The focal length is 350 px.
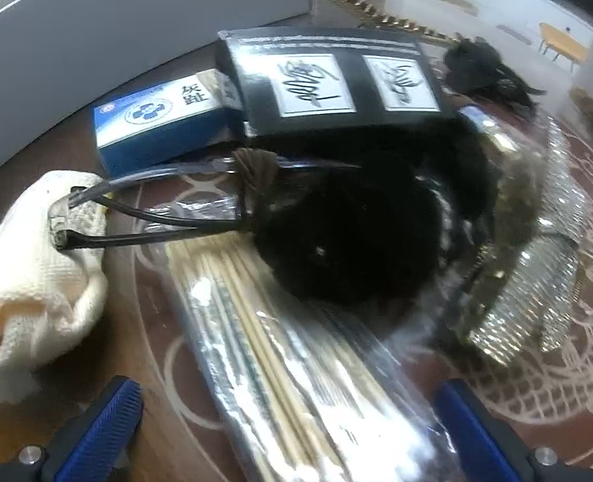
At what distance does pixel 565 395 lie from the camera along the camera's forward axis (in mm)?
108

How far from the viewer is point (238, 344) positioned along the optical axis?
111mm

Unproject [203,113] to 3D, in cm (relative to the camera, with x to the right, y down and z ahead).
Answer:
(-4.4, -6.2, 15.6)

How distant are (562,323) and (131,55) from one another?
0.295 m

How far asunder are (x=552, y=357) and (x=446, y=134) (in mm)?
112

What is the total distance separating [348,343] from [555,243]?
0.079 meters

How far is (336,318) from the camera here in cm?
11.9

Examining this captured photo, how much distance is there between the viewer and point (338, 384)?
10.5cm

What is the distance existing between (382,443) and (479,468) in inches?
1.31

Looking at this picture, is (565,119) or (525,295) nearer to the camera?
(525,295)

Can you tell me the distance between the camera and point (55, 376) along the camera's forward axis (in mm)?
109

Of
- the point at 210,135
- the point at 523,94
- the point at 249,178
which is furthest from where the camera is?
the point at 523,94

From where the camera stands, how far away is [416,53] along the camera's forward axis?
6.07 inches

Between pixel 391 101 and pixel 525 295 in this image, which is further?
pixel 391 101

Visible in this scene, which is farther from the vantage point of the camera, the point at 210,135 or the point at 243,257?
the point at 210,135

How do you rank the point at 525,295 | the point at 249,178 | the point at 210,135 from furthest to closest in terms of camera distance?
the point at 210,135 > the point at 249,178 > the point at 525,295

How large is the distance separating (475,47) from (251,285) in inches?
9.88

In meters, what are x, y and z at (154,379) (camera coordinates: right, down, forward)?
(-0.052, 0.050, 0.113)

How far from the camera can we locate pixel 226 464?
0.098 m

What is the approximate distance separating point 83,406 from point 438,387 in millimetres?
136

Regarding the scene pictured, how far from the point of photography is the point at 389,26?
0.201 meters

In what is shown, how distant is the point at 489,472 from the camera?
6.4 centimetres

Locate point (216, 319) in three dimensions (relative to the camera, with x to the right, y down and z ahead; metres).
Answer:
(-0.028, 0.027, 0.116)
